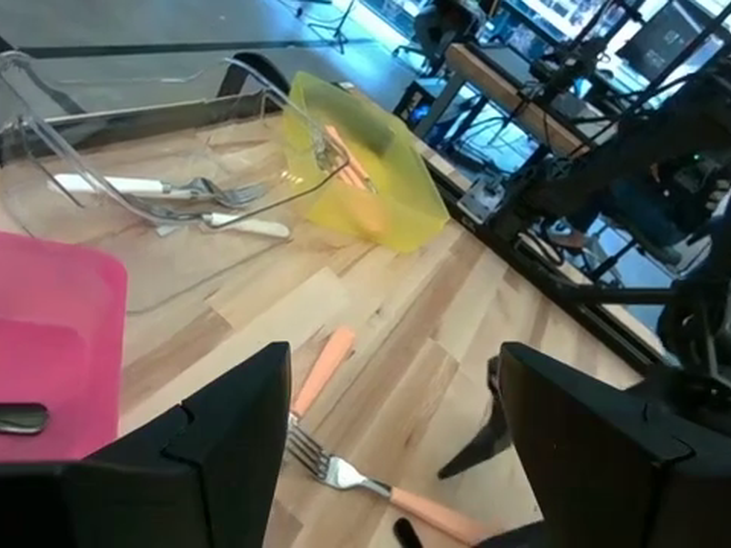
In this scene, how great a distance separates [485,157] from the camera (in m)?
3.139

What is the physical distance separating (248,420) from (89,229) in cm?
37.3

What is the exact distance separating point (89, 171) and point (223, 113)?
1.106 feet

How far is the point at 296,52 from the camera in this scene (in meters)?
3.363

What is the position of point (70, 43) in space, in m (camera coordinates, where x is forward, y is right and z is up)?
(2.050, -1.254, 0.982)

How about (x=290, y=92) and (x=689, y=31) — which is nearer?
(x=290, y=92)

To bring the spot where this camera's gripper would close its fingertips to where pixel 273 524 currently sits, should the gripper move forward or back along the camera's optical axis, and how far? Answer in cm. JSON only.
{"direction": "forward", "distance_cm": 19.7}

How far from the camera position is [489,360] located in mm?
553

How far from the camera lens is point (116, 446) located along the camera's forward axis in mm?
61

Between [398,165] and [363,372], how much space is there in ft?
1.291

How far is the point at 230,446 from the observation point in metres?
0.067

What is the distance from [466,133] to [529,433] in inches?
126.08

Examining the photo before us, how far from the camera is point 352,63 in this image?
12.533ft

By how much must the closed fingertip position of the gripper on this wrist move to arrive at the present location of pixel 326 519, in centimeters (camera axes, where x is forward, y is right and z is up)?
(21.8, -3.3, -14.5)

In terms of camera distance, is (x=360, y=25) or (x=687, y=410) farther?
(x=360, y=25)

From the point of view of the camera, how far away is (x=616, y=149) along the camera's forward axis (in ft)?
1.946

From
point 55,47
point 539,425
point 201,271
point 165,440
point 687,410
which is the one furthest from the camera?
point 55,47

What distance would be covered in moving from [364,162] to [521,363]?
0.683m

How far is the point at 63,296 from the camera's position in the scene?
1.006 ft

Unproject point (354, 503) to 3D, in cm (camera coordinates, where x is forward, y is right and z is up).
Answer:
(34.7, -0.8, -16.2)

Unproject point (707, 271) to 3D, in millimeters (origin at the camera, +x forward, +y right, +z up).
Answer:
(384, 263, 2)

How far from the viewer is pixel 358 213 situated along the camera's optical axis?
571 millimetres

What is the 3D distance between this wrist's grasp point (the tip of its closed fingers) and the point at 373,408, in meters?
0.324

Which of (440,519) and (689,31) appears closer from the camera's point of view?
(440,519)

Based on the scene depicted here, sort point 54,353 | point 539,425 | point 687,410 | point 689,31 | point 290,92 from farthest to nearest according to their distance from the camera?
point 689,31, point 290,92, point 687,410, point 54,353, point 539,425

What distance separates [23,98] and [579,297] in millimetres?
725

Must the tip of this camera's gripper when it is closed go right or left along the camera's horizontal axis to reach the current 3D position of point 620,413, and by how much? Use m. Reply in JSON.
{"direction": "right", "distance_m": 0.030}
